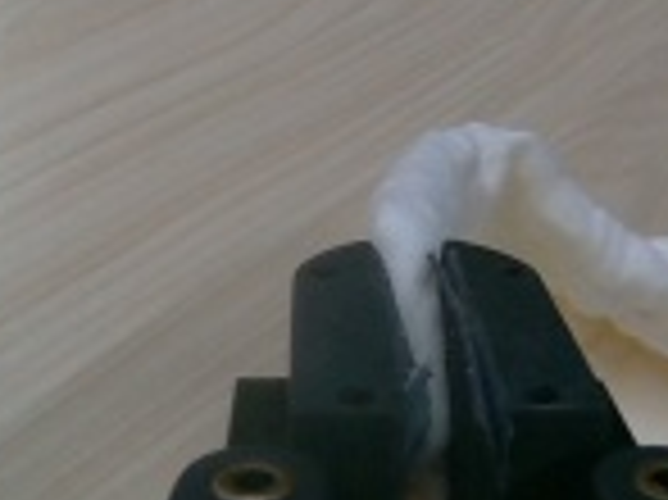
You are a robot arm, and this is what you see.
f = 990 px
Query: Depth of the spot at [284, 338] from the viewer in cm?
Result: 24.3cm
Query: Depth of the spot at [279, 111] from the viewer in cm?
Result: 31.2cm
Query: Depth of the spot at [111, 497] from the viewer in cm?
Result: 20.6cm
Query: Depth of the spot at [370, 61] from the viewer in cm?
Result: 33.8cm
